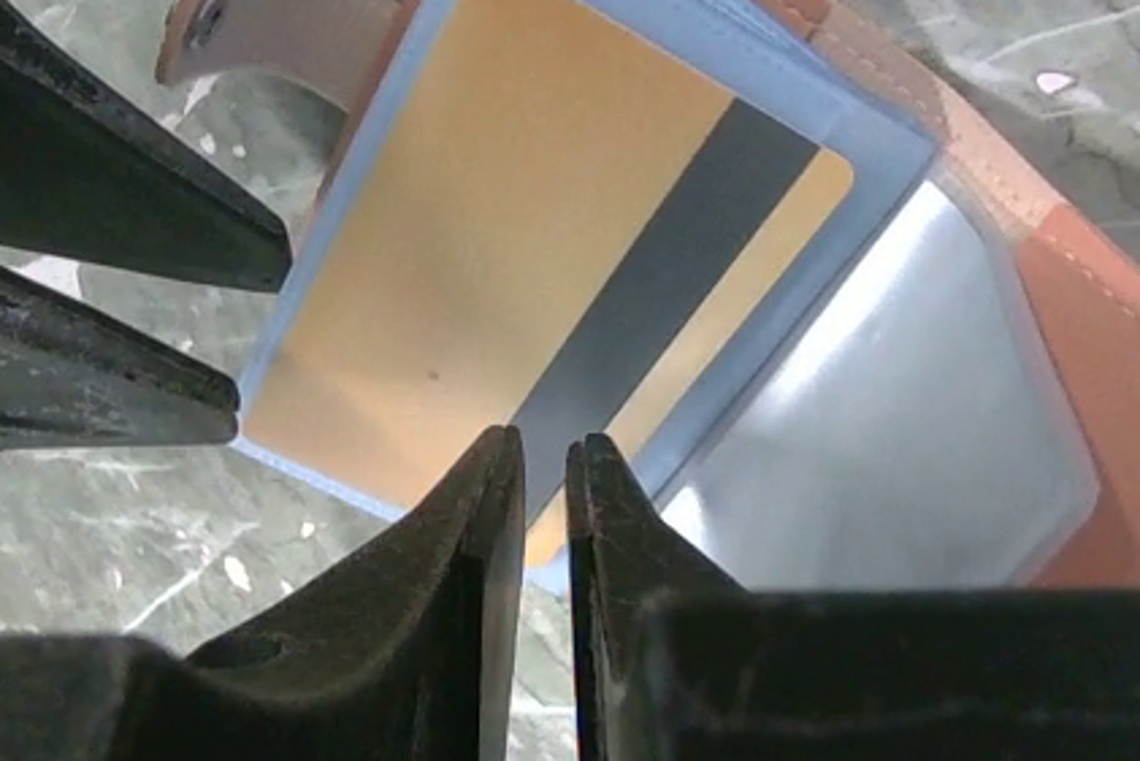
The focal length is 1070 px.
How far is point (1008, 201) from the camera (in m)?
0.128
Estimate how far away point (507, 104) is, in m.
0.130
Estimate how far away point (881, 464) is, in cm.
13.4
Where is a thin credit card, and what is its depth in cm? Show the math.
Location: (575, 212)
Edge pixels: (359, 189), (688, 383)
Size in the image = √((688 − 359)² + (383 − 189)²) = 382 px
Real size ≈ 5.2 cm
Depth = focal length × real size / size in the image = 1070 × 5.2 / 382 = 14.6 cm
